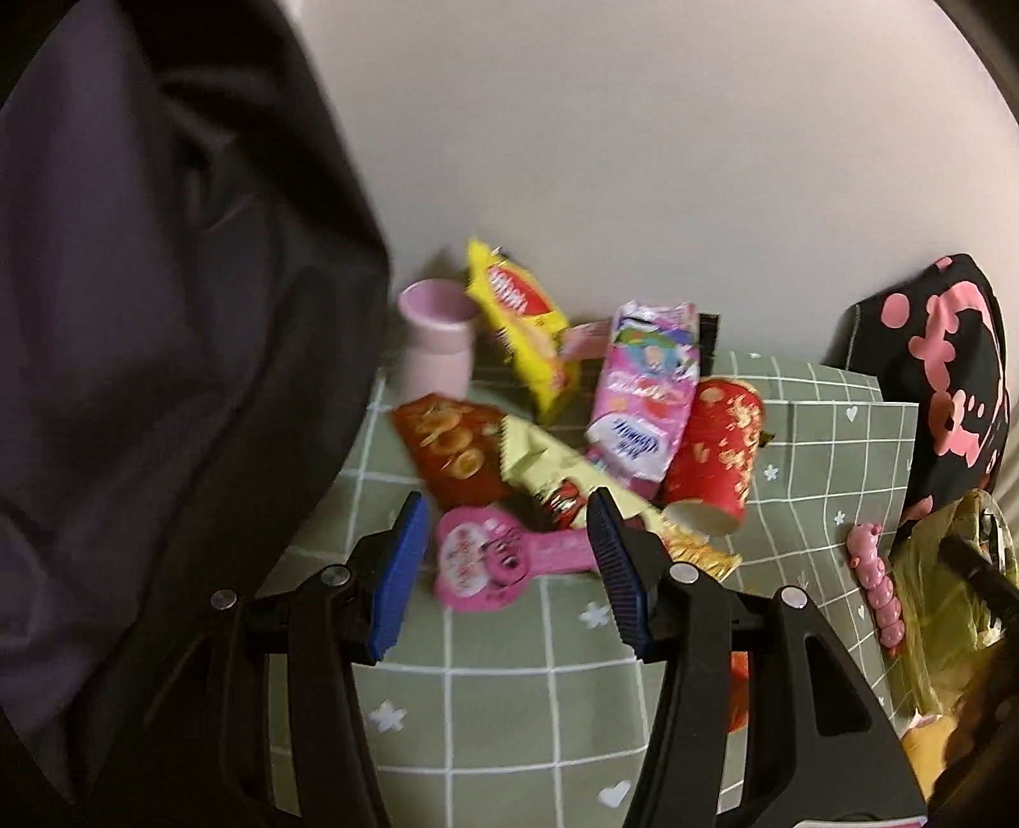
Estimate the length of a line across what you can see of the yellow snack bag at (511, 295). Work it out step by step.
Physical span ≈ 10.9 cm
Edge pixels: (479, 241), (568, 392)
Apparent span = sqrt((568 - 479)^2 + (392 - 241)^2) = 175 px
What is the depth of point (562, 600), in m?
0.179
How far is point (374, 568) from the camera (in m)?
0.080
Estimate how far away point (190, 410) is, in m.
0.100
